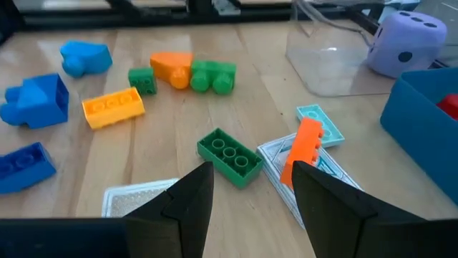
> If I poke the left side of the small orange brick at <306, 150>, as seen in the image, does it move closer to the green brick at <229, 157>?
A) no B) yes
A
> To crop away whatever lies beyond the green brick at <229, 157>, on the side opposite the small orange brick at <306, 150>, which edge of the image would you trim, right or left?
A) right B) left
B
